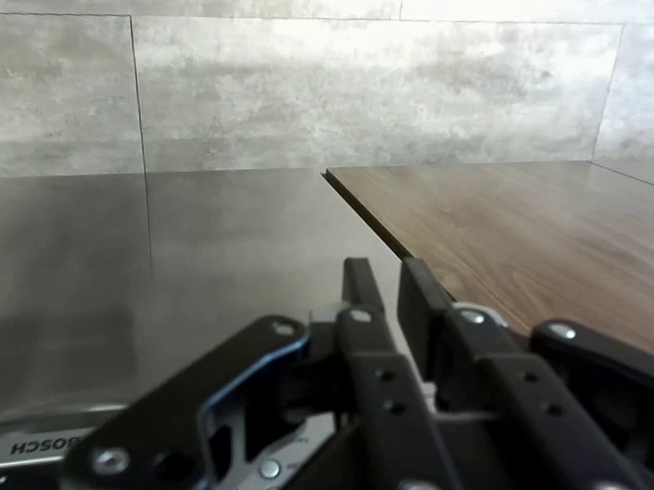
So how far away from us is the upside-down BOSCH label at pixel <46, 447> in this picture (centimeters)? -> approx. 28.1 centimeters
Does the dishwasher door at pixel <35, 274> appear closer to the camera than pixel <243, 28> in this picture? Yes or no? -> yes
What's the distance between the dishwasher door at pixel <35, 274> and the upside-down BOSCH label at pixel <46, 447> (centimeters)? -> approx. 29.8 centimeters
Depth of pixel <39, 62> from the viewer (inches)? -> approx. 34.5 inches
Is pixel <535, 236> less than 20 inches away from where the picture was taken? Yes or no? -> no
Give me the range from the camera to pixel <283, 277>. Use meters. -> approx. 0.546 meters
